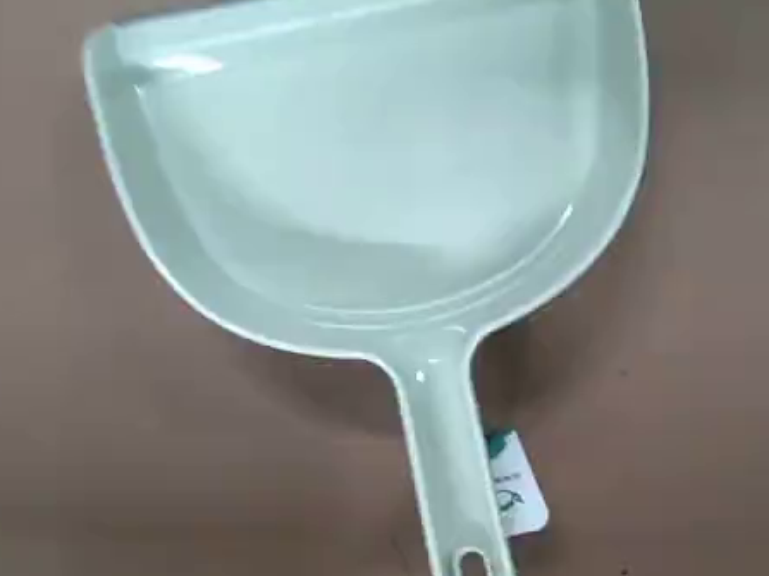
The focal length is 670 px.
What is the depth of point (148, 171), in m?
0.304
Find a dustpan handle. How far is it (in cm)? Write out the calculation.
Location: (429, 367)
Edges: (420, 516), (495, 502)
Span in the image = √((495 - 420)² + (516 - 502)²) = 76 px
Physical span ≈ 2.9 cm
Depth = focal length · physical span / span in the image = 670 · 2.9 / 76 = 25.6 cm
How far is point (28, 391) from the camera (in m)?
0.321
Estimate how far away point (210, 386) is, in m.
0.322
